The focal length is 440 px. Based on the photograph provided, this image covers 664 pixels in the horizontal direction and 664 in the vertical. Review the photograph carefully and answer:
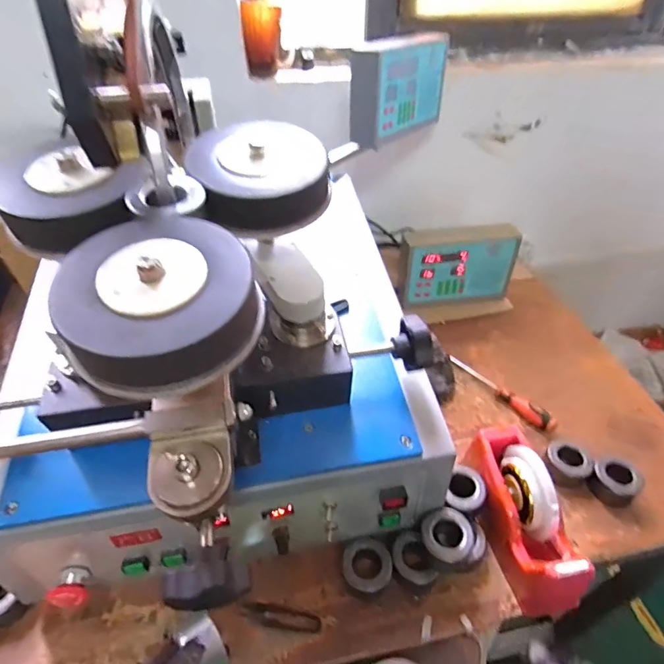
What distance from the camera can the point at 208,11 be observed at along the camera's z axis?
739mm

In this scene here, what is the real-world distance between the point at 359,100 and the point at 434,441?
577mm

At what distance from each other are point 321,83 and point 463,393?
656 millimetres

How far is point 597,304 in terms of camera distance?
1561 mm

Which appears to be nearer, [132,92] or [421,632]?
[132,92]

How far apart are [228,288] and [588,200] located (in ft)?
4.823

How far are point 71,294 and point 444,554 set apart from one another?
0.466 metres

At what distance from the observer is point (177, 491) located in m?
0.325

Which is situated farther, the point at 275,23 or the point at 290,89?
the point at 290,89

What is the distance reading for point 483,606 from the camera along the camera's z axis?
0.526 metres

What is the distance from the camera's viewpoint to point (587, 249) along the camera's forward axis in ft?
4.830

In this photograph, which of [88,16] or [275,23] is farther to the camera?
[275,23]

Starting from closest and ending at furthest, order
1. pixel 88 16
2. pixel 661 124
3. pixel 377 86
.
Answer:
pixel 88 16 → pixel 377 86 → pixel 661 124

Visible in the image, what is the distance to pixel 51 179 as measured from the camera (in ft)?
1.197

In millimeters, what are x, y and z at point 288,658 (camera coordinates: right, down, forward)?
(-49, 364, 486)

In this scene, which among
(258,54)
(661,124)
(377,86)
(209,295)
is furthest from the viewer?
(661,124)

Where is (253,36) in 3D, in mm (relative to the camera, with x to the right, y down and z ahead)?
(-140, -531, 785)

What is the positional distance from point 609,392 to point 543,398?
12.4 cm

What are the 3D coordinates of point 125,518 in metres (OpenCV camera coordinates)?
(-0.217, 0.196, 0.459)

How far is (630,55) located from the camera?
96.5 centimetres

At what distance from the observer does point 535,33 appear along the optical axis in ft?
3.053

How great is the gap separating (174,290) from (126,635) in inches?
17.62

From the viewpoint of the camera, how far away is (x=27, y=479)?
0.437 m
